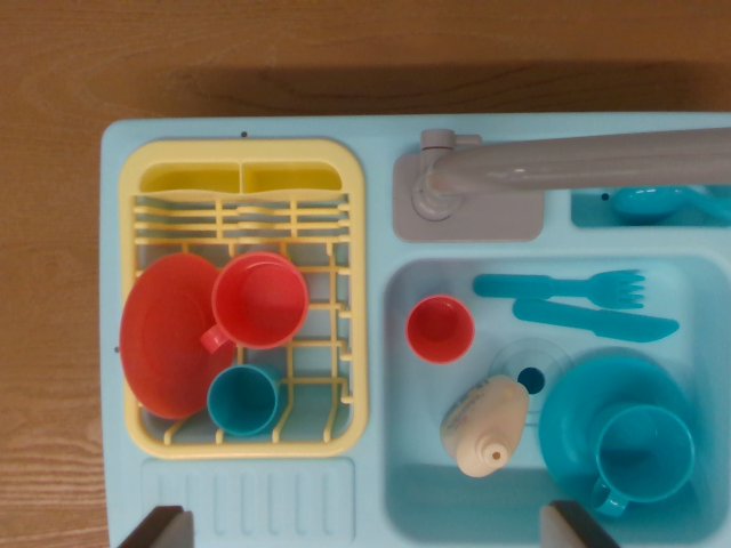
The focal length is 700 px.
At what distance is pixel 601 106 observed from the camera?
494mm

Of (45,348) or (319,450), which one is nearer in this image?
(319,450)

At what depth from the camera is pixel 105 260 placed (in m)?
0.412

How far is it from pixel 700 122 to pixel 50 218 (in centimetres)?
44.0

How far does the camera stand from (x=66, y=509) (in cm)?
51.1

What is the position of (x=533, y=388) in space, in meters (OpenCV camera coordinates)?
(0.108, 0.071, 0.465)

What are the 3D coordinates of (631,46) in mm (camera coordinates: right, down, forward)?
(180, -164, 488)

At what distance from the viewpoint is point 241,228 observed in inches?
17.27

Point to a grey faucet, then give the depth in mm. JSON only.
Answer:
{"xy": [548, 166], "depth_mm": 230}

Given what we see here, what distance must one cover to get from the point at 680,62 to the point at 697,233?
0.163 m

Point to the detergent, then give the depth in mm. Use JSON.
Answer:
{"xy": [487, 420], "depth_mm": 391}

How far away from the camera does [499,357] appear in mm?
464

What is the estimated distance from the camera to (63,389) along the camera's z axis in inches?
20.21

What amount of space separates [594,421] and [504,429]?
93 millimetres

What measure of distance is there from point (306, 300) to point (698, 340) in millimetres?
247

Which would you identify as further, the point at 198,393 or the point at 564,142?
the point at 198,393

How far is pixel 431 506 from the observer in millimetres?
444

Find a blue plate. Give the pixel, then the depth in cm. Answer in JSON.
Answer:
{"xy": [571, 428], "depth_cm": 45.2}

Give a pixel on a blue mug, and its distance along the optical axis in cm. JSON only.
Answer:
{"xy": [643, 452], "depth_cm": 45.3}

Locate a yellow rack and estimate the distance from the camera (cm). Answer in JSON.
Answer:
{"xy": [354, 343], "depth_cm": 39.8}

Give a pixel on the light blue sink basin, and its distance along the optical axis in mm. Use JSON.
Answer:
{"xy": [417, 492], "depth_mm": 452}

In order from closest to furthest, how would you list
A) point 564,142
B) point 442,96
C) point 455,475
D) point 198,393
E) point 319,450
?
point 564,142 < point 319,450 < point 198,393 < point 455,475 < point 442,96

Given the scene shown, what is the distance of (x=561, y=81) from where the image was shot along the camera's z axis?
0.493 metres
